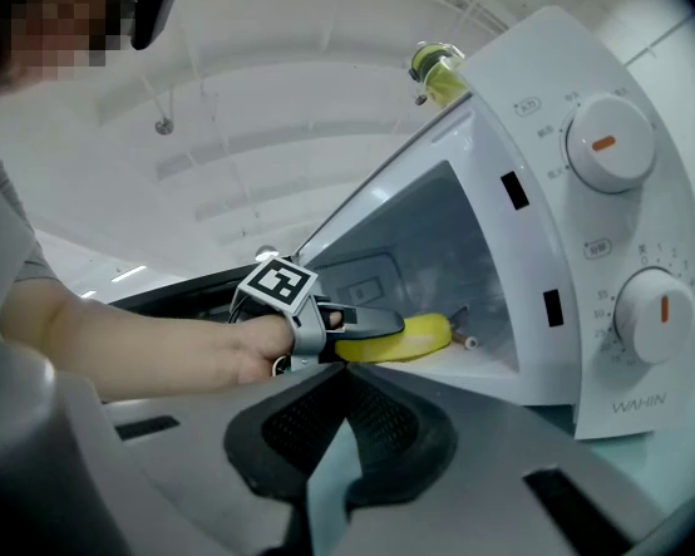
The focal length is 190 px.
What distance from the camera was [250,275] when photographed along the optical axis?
0.622ft

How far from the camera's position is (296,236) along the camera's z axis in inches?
218.46

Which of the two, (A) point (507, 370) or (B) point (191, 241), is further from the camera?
(B) point (191, 241)

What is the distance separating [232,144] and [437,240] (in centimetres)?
355.5

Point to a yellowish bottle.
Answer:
[440,72]

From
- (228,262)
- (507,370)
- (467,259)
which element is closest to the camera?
(507,370)

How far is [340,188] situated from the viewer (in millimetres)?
4569

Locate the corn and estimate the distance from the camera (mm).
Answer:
[413,339], 231 mm

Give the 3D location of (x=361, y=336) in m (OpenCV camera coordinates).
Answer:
(0.016, 0.065, 0.204)

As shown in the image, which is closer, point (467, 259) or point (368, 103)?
point (467, 259)

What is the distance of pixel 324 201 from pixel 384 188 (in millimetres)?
5022

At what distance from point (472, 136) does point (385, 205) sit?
0.092 metres

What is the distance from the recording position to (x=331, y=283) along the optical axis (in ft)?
1.210

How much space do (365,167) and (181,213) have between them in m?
4.345

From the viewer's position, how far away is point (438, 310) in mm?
422

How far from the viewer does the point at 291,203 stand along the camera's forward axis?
14.485 feet

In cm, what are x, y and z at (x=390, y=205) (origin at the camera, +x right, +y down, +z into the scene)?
(4.1, -6.8, 16.9)

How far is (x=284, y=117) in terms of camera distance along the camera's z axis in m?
2.316

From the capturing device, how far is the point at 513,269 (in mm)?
99
